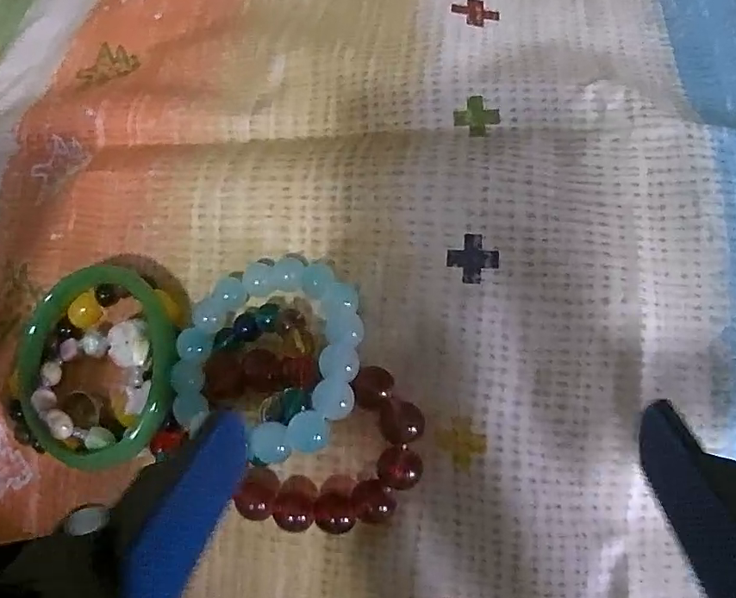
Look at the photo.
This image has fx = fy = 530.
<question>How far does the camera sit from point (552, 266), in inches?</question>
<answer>about 6 in</answer>
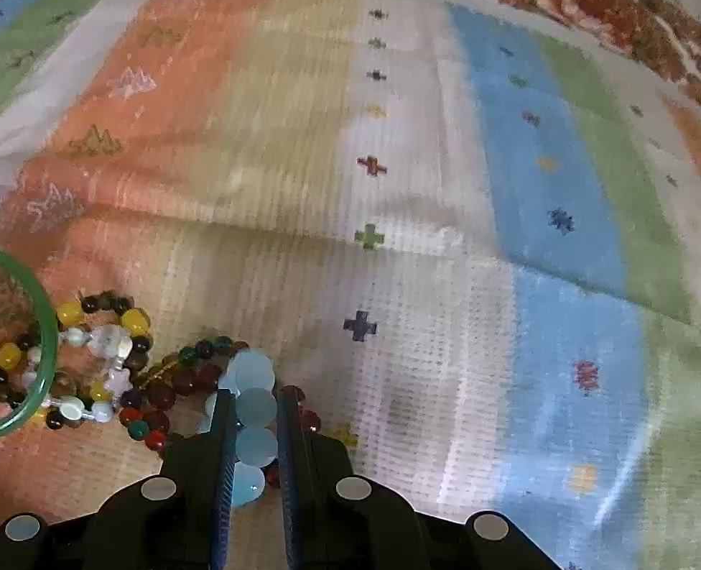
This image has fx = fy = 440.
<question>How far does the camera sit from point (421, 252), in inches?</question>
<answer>about 10 in</answer>
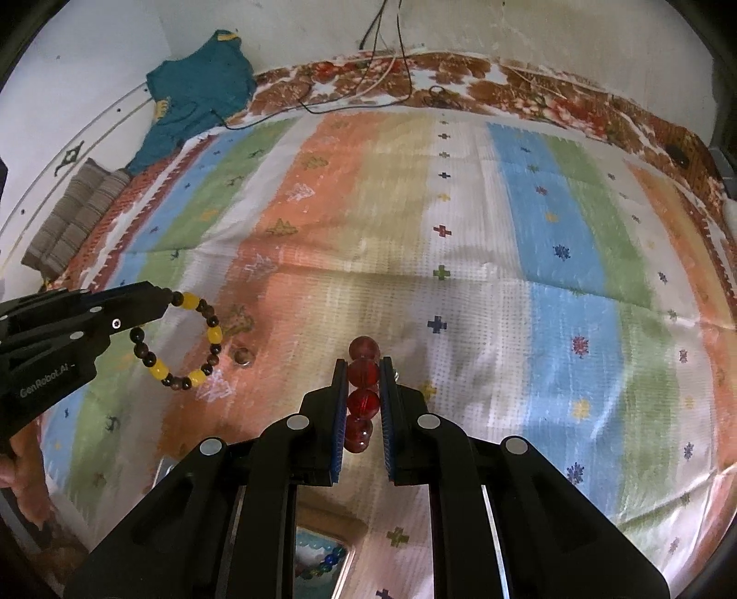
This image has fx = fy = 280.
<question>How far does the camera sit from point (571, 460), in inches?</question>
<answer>about 6 in</answer>
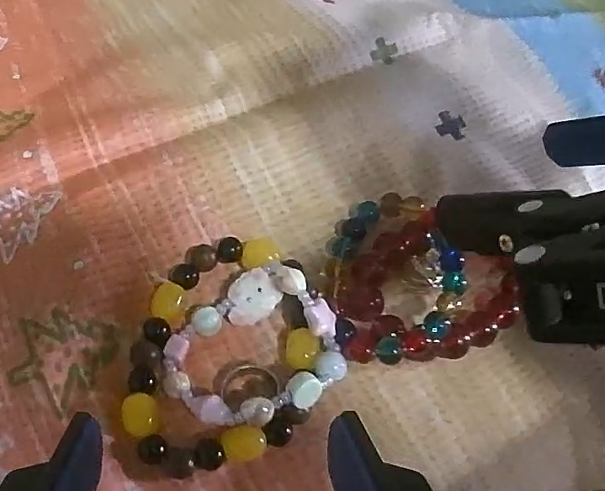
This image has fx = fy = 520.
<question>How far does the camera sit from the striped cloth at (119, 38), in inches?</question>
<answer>about 10 in</answer>
